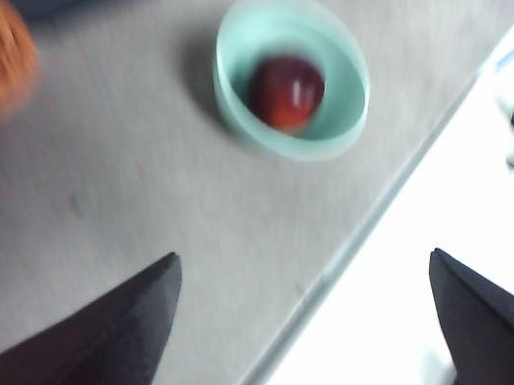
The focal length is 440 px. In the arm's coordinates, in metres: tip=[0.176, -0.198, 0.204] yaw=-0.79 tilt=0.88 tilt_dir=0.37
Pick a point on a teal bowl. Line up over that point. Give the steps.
Teal bowl: at (267, 23)
Going straight down, the gripper lands at: (180, 317)
Error right in the picture ≈ 0.033 m
Error up in the picture ≈ 0.208 m
Picture right, in the arm's axes = (cos(yaw), sin(yaw)) = (cos(-0.79), sin(-0.79)) = (0.704, -0.710)
Picture up, in the arm's axes = (-sin(yaw), cos(yaw)) = (0.710, 0.704)
Move = error right × picture right + error up × picture up = 0.033 × (0.704, -0.710) + 0.208 × (0.710, 0.704) = (0.171, 0.123) m
Target = tip + move = (0.176, -0.198) + (0.171, 0.123) = (0.347, -0.075) m
Length of the move = √(0.171² + 0.123²) = 0.211 m
Lined up before moving (within 0.02 m)? 0.211 ≥ 0.02, so no
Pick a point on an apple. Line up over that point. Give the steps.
Apple: at (285, 87)
Going straight down, the gripper lands at: (180, 317)
Error right in the picture ≈ 0.043 m
Error up in the picture ≈ 0.146 m
Picture right, in the arm's axes = (cos(yaw), sin(yaw)) = (cos(-0.79), sin(-0.79)) = (0.704, -0.710)
Picture up, in the arm's axes = (-sin(yaw), cos(yaw)) = (0.710, 0.704)
Move = error right × picture right + error up × picture up = 0.043 × (0.704, -0.710) + 0.146 × (0.710, 0.704) = (0.134, 0.072) m
Target = tip + move = (0.176, -0.198) + (0.134, 0.072) = (0.310, -0.126) m
Length of the move = √(0.134² + 0.072²) = 0.152 m
Lined up before moving (within 0.02 m)? 0.152 ≥ 0.02, so no
